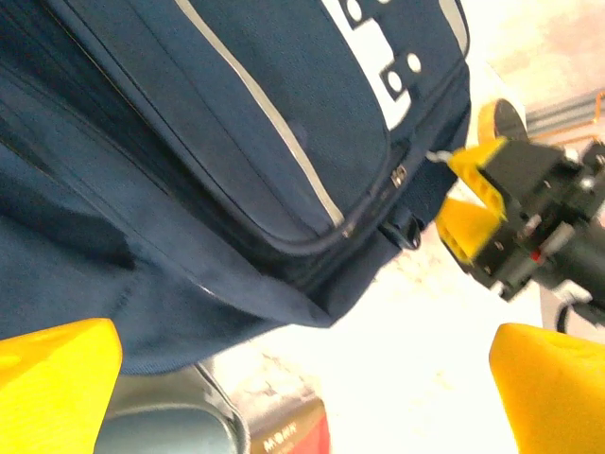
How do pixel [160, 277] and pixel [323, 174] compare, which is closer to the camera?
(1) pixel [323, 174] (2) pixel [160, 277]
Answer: (2) pixel [160, 277]
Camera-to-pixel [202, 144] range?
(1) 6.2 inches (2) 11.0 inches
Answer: (1) 6.2 inches
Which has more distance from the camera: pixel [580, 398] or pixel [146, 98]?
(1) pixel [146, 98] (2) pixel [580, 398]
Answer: (1) pixel [146, 98]
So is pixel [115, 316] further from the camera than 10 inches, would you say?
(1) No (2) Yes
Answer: (1) No
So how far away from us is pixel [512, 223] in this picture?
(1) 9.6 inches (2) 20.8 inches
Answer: (1) 9.6 inches
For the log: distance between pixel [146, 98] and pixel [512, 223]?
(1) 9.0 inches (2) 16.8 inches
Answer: (1) 9.0 inches
